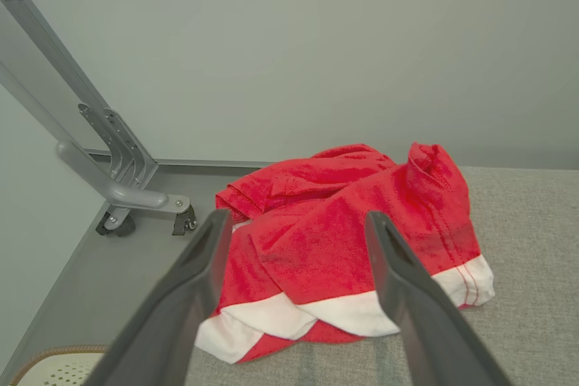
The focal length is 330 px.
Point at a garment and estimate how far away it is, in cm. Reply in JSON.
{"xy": [298, 293], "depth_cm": 22.0}
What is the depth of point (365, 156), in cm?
27.4
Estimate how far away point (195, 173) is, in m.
0.84
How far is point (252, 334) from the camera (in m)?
0.23
